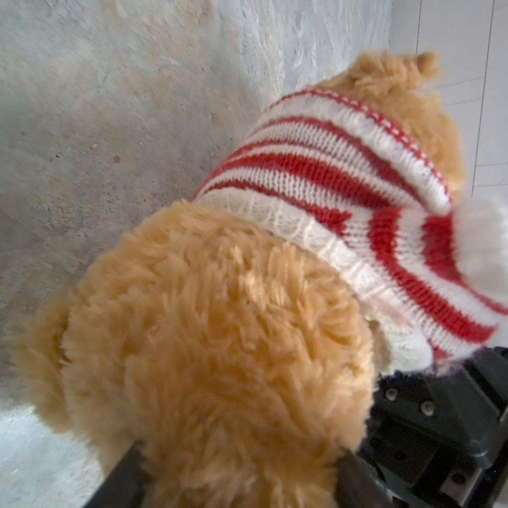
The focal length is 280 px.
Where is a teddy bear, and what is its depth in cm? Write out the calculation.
Location: (328, 274)
Edge pixels: (141, 448), (462, 164)
Apparent size = sqrt((462 - 141)^2 + (448 - 164)^2) = 429 px
Actual size ≈ 13.5 cm
Distance = focal length * actual size / apparent size = 280 * 13.5 / 429 = 8.8 cm
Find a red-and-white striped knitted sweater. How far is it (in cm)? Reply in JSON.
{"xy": [325, 175], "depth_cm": 9.3}
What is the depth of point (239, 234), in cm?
8.4
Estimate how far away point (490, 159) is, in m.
0.561
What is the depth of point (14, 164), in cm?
11.6
